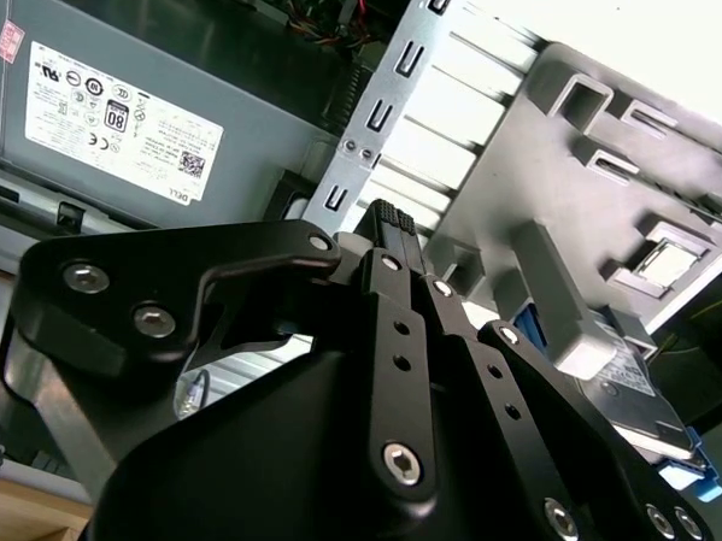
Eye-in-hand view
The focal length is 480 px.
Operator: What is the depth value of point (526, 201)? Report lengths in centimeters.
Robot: 37.2
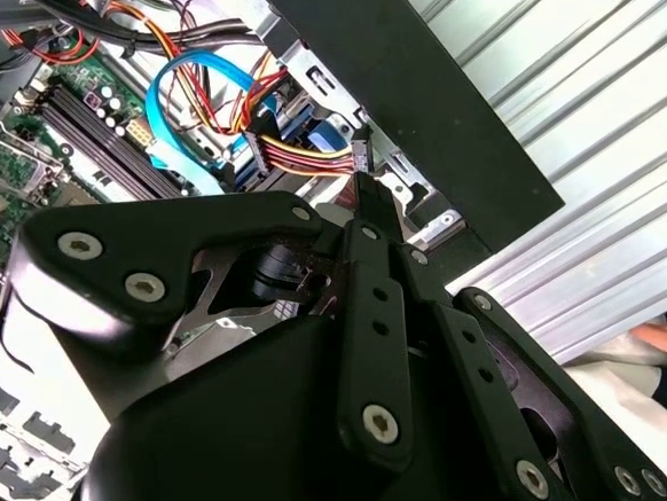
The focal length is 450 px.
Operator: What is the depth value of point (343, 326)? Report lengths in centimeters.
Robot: 8.3
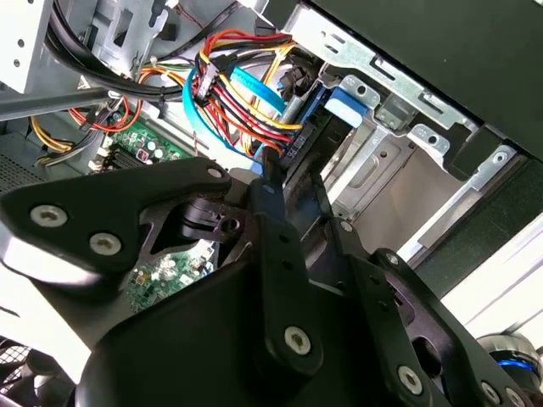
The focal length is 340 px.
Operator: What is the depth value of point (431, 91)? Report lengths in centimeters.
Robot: 12.7
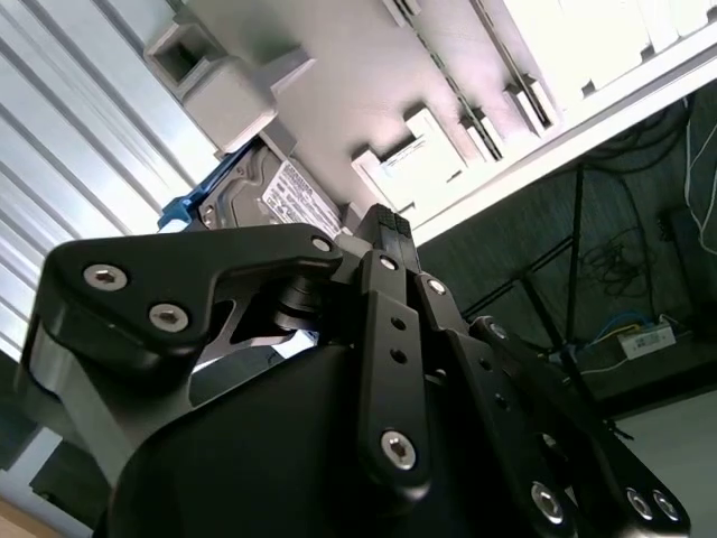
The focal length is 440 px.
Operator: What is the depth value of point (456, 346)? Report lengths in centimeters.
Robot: 9.8
